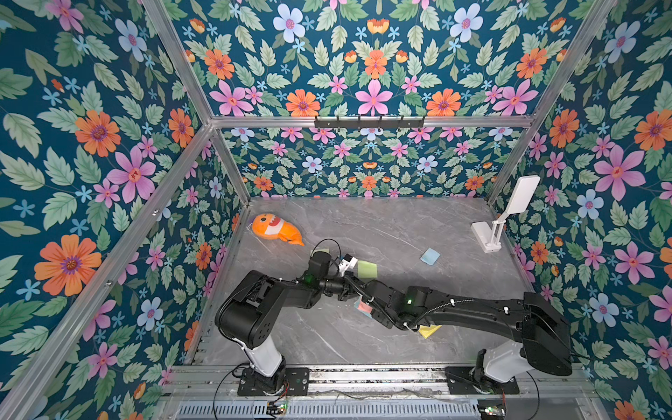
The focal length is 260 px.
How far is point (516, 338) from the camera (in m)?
0.448
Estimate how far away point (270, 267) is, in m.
0.994
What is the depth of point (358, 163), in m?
1.120
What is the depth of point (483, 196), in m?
1.258
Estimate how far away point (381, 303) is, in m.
0.619
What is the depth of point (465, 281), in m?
0.962
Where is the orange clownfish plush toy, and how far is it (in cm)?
(270, 226), 101.7 cm
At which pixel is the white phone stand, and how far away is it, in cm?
(492, 243), 102.8 cm
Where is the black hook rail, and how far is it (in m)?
(338, 124), 0.940 m
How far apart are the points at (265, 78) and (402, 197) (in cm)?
75.8
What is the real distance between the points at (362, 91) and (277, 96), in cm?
29.7
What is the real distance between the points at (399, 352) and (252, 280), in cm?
53.4
